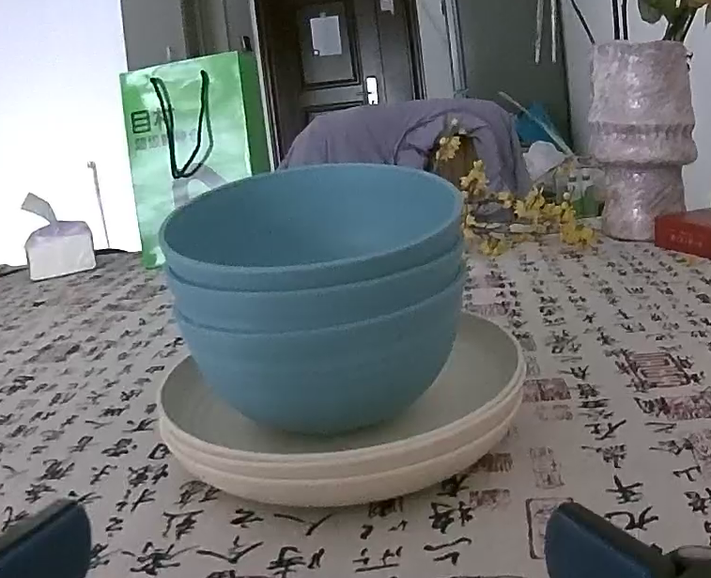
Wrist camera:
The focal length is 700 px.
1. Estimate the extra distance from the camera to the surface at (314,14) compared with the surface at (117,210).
1.94m.
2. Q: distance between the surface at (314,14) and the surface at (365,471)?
5.45m.
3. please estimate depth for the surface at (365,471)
0.30m.
